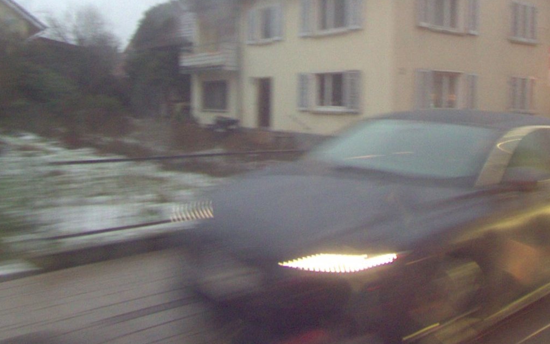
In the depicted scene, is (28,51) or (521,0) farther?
(28,51)

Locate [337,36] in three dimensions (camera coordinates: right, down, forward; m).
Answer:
(1.96, -4.12, 16.74)

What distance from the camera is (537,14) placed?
61.8ft

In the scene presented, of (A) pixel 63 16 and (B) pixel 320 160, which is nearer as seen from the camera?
(B) pixel 320 160

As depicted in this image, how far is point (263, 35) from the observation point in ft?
70.6

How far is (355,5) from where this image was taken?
15.9 m

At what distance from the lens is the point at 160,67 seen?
2646cm

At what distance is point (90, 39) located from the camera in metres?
27.7

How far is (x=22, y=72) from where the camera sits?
23910 mm

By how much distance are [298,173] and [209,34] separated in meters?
21.6

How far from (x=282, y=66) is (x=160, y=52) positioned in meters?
9.55

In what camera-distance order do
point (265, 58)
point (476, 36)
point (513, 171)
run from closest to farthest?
point (513, 171) < point (476, 36) < point (265, 58)

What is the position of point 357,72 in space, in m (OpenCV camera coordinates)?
(2.46, -2.86, 15.99)

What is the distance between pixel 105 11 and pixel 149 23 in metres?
2.51

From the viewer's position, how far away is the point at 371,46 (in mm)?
15629

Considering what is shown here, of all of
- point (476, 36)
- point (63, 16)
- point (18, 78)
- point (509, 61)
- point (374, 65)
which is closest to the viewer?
point (374, 65)

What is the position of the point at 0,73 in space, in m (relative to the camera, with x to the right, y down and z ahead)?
(-11.49, -3.96, 21.79)

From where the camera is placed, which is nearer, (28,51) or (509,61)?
(509,61)

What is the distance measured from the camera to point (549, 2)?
760 inches

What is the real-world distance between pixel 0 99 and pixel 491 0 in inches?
768

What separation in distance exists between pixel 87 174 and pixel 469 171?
722 cm

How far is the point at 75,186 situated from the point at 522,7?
16239mm

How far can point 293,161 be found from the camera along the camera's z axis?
4.29 m
